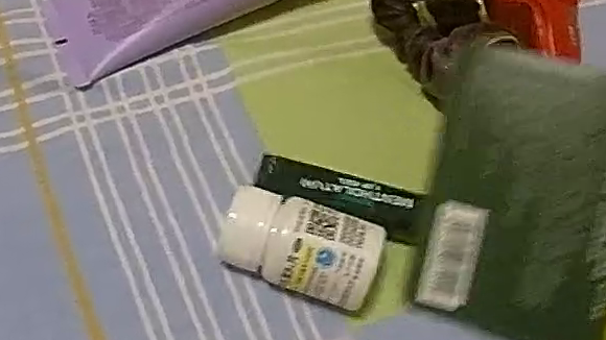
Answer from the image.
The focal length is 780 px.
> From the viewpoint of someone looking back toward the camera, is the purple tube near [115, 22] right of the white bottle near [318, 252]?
yes
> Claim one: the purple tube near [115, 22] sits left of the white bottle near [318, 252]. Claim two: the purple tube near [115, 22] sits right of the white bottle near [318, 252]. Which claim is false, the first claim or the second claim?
the second claim
